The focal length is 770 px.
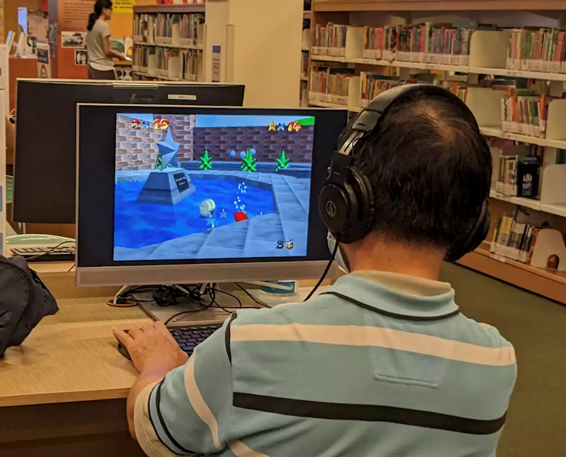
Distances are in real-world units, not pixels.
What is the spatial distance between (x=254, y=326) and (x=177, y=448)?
225 mm

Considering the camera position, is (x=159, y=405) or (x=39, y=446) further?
(x=39, y=446)

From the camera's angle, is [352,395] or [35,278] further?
[35,278]

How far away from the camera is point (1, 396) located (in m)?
1.26

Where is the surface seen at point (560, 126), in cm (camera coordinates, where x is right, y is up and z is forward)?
(156, 57, 434)

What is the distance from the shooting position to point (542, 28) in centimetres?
447

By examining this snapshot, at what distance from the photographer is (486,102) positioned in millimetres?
4875

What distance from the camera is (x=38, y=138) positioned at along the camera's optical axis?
1897mm

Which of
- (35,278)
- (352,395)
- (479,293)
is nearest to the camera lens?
(352,395)

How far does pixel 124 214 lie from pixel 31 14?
30.3 feet

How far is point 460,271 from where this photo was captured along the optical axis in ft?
16.1

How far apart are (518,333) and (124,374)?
2805 mm

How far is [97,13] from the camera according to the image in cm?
830

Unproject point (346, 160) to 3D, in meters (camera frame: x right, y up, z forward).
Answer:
(0.08, 0.09, 0.97)

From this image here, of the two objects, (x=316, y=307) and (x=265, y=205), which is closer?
(x=316, y=307)

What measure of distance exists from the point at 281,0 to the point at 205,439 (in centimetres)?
442

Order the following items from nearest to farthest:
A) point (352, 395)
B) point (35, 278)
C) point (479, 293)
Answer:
point (352, 395) → point (35, 278) → point (479, 293)

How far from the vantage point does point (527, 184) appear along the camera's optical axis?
4.60 metres

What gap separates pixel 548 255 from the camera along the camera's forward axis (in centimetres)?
444

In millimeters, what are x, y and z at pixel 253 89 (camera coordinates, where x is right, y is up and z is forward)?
(-197, 915, 5102)

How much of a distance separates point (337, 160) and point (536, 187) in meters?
3.91

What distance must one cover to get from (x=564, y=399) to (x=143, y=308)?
2030mm

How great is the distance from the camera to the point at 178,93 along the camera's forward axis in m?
1.98
